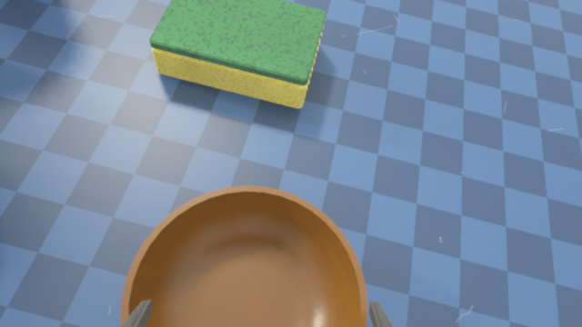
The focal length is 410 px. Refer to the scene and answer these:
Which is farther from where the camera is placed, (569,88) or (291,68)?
(569,88)

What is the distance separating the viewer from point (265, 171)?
232mm

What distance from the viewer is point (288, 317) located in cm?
19.1

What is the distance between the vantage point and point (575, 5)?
337 mm

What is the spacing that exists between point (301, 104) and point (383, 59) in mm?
76

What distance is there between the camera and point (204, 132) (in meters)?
0.240

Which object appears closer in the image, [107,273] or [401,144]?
[107,273]

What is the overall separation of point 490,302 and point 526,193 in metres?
0.074

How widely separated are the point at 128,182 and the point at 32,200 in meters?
0.047

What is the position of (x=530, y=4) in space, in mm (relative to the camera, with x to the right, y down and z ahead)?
(194, -129, 331)

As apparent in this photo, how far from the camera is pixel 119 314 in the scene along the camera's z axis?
0.188m

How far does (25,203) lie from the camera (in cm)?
20.8

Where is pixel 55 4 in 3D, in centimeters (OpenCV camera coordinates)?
(-15.9, -10.8, 27.6)

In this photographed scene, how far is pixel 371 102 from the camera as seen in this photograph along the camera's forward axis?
0.264 m

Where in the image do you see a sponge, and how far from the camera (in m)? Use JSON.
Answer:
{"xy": [241, 46], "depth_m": 0.237}

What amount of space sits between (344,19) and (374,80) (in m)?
0.058

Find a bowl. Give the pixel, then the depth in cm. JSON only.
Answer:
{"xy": [247, 265], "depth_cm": 20.1}

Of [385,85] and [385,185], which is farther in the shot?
[385,85]

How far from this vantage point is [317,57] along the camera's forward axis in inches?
10.94
